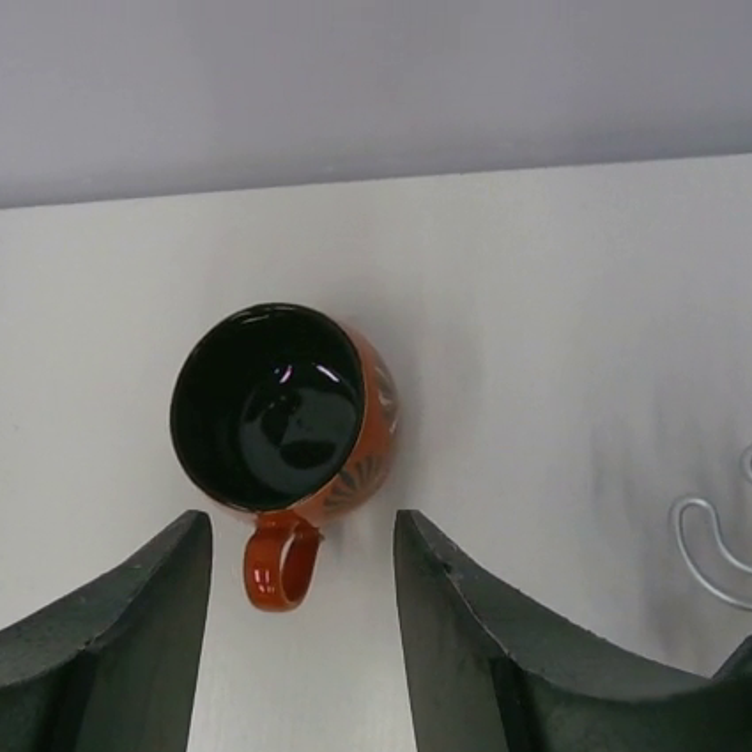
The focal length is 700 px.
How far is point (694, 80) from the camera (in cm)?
24.5
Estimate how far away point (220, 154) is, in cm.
31.4
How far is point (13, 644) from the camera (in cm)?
7.8
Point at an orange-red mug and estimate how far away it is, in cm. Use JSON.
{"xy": [285, 399], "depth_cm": 28.0}
